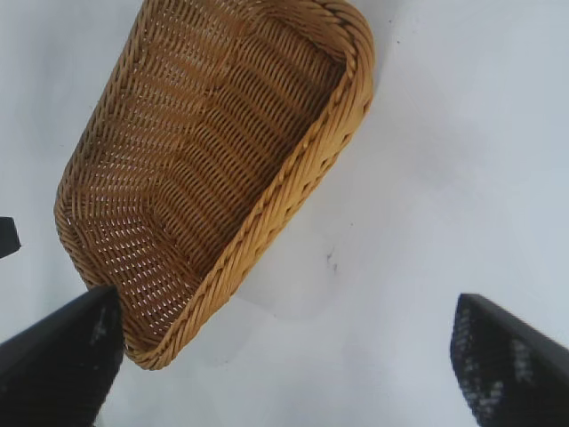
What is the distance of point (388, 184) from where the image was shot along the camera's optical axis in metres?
0.298

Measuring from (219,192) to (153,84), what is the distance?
99mm

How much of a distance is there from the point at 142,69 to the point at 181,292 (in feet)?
0.583

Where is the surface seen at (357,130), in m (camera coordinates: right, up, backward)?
(0.049, 0.053, -0.312)

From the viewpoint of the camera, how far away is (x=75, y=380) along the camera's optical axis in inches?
3.75

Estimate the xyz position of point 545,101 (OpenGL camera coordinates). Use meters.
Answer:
(0.146, 0.059, -0.254)

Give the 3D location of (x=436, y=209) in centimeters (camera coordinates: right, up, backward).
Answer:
(9.5, -0.2, -28.4)

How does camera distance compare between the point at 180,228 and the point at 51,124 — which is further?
the point at 51,124

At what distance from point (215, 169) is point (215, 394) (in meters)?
0.198

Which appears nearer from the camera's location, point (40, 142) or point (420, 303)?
point (420, 303)

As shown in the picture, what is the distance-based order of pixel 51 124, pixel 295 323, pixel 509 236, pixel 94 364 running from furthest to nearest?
1. pixel 51 124
2. pixel 295 323
3. pixel 509 236
4. pixel 94 364

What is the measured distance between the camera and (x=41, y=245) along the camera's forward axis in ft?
1.792

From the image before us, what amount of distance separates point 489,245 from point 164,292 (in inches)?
9.59

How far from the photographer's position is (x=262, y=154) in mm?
351

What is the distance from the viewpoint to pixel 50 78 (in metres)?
0.524

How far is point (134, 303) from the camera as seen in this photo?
344 millimetres

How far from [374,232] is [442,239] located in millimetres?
45

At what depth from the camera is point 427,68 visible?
28.9 centimetres

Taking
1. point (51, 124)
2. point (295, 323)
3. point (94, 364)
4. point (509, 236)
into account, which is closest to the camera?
point (94, 364)

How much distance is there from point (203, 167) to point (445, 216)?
20.6 centimetres

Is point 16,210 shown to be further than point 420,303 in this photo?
Yes

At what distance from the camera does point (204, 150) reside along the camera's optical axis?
0.385 metres

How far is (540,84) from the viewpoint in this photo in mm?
256
